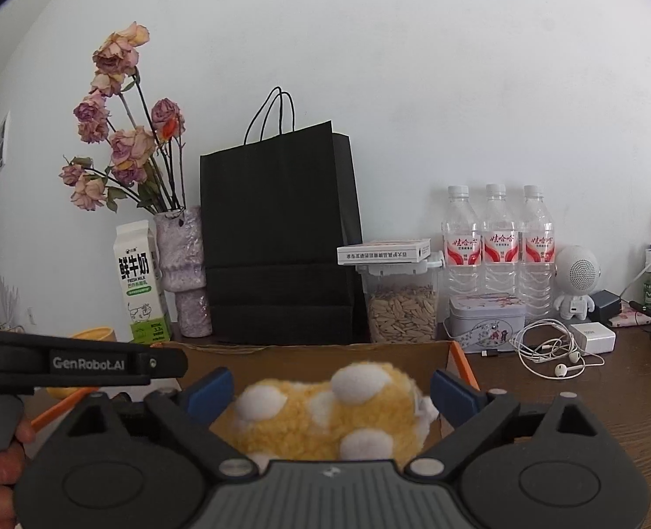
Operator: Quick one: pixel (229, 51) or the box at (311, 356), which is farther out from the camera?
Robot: Pixel (229, 51).
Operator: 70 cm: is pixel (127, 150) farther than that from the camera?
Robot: No.
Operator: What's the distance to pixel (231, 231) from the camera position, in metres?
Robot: 0.511 m.
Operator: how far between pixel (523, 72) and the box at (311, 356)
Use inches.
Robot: 22.4 in.
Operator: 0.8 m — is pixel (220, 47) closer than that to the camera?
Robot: Yes.
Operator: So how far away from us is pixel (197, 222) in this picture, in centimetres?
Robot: 54.1 cm.
